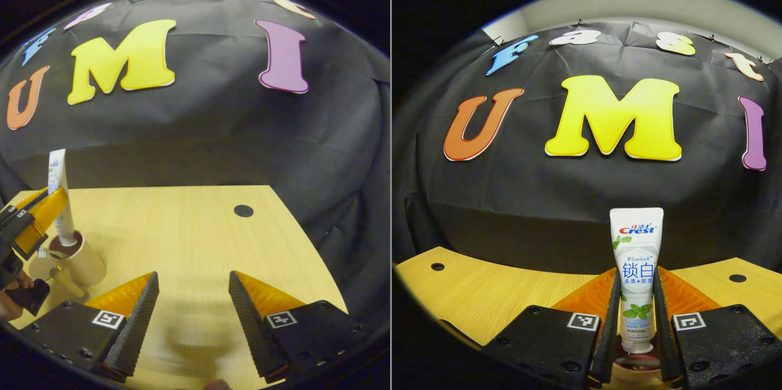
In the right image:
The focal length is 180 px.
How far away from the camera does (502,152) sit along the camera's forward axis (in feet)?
1.39

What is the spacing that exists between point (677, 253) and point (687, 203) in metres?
0.16

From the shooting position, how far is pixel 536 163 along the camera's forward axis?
1.364 feet

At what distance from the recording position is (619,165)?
40.2cm

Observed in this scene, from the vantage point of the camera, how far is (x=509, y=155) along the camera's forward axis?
420mm

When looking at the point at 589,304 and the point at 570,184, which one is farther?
the point at 570,184

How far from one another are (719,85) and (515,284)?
3.204ft

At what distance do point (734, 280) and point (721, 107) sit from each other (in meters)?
0.63

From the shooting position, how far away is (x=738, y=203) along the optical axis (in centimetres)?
38.3

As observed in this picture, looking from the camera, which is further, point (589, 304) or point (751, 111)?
point (751, 111)

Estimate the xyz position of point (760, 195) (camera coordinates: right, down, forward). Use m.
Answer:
(0.598, -0.002, 0.370)

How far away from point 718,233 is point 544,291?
50.6 centimetres

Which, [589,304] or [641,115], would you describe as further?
[641,115]

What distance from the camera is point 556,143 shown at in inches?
16.54

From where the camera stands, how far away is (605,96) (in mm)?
418

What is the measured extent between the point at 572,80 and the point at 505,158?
325 millimetres

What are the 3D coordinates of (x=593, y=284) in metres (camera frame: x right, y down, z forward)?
(0.000, 0.075, 0.111)

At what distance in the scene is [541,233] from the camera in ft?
1.28

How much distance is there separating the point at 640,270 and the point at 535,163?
0.38 meters

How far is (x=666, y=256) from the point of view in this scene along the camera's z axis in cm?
38.4

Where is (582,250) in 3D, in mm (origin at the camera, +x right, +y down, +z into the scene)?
(-16, 144, 386)
